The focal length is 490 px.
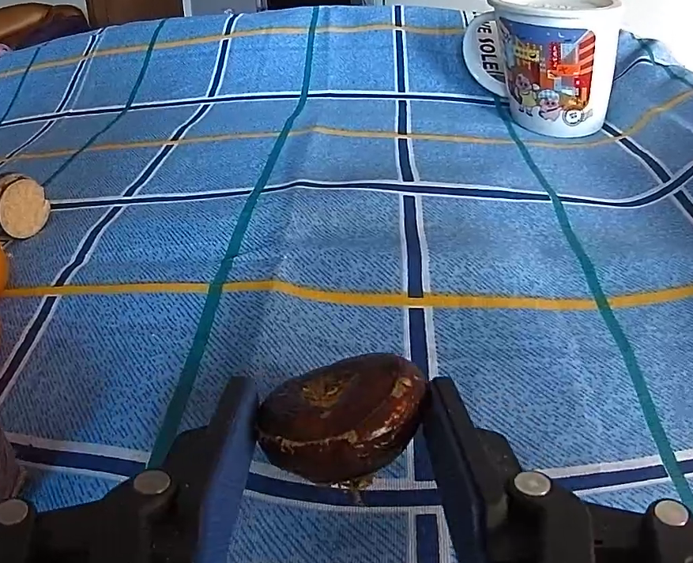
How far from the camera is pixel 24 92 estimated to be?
1.276 feet

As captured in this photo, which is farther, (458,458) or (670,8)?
(670,8)

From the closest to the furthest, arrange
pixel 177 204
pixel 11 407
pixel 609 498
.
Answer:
pixel 609 498 → pixel 11 407 → pixel 177 204

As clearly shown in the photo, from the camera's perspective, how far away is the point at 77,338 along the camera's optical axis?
168 mm

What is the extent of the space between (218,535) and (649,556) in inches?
2.87

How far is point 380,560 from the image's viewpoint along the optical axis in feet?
0.35

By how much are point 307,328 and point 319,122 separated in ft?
0.62

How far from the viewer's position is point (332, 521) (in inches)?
4.53

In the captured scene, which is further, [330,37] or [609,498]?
[330,37]

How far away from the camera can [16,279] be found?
0.20 meters

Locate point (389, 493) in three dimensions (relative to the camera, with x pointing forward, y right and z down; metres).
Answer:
(0.121, 0.012, 0.057)

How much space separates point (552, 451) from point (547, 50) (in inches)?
9.86

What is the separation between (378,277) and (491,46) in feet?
0.97

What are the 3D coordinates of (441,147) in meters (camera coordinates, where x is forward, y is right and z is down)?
(0.289, 0.059, -0.083)

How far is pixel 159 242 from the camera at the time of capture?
0.21m

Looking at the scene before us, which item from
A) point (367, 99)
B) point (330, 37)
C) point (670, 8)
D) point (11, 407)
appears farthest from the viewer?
point (670, 8)

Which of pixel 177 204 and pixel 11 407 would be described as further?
pixel 177 204

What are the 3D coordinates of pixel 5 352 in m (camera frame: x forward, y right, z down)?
(0.161, -0.138, 0.030)

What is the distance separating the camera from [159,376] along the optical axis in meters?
0.15

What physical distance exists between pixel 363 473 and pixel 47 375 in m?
0.12

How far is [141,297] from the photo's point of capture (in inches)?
7.13

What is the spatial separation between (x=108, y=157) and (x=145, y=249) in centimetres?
13.4

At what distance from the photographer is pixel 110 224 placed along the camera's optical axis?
22.6 cm
